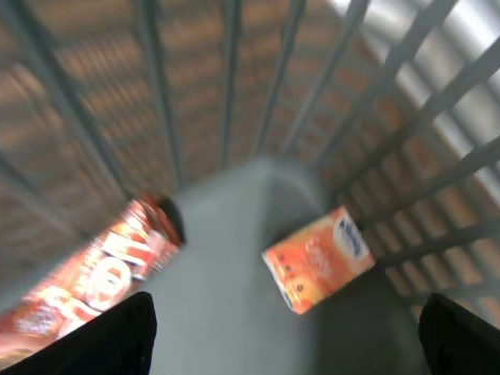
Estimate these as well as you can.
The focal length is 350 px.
Prompt: will need to grip the orange Kleenex tissue pack seen at (320, 259), how wide is it
Response: 52 millimeters.

Prompt: Before I go further, how long is the orange Kleenex tissue pack seen at (320, 259)?
Response: 74 millimeters.

